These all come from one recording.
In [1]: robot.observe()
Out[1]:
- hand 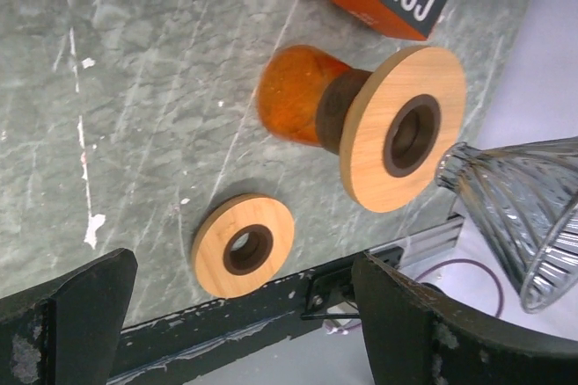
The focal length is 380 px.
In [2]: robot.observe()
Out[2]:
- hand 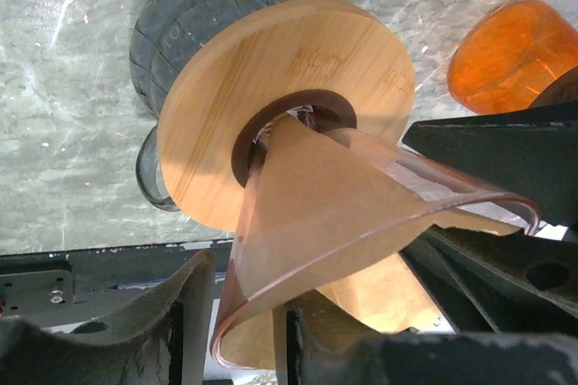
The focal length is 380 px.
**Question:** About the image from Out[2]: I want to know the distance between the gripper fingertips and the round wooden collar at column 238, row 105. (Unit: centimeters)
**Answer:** 5.9

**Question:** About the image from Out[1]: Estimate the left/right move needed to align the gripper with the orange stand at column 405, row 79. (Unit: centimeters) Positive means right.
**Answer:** 9.8

